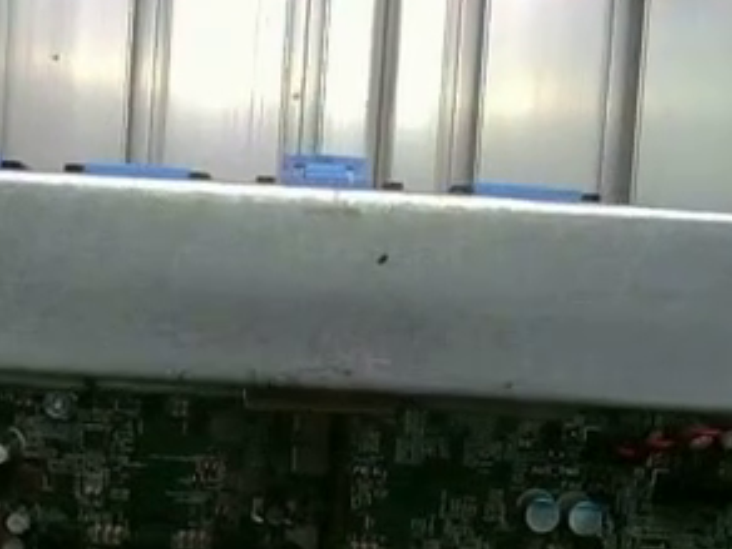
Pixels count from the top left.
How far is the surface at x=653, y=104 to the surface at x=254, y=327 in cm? Around 20.3 cm.
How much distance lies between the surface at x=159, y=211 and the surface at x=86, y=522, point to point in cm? I'd say 16.6 cm.
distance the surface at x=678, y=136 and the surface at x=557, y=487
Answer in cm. About 9.5 cm apart.
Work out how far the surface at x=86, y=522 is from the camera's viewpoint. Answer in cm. The surface at x=86, y=522 sits about 22.6 cm away.
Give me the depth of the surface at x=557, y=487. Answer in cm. Its depth is about 23.5 cm.
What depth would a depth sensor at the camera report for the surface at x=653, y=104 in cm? Looks like 26.2 cm.
